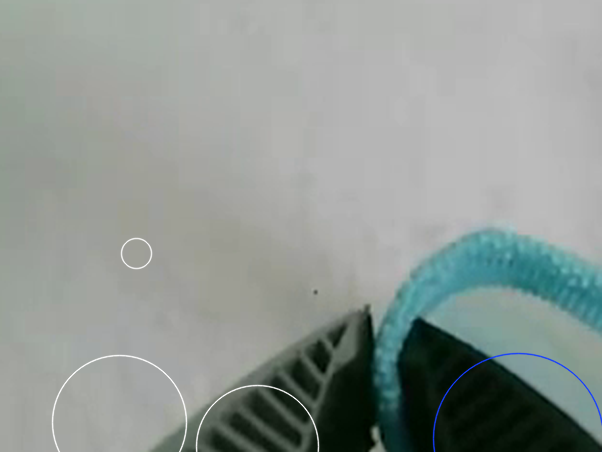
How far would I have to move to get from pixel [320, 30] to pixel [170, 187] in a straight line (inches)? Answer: 3.1
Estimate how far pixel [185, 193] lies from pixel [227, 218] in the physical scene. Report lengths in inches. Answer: 0.7
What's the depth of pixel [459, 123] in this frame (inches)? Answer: 12.1
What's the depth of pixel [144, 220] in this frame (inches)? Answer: 12.4
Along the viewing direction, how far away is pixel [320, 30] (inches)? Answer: 12.4
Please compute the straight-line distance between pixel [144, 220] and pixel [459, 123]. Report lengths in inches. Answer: 4.5
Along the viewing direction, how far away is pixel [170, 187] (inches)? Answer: 12.4
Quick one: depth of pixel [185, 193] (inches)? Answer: 12.4
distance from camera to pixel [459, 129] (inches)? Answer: 12.1
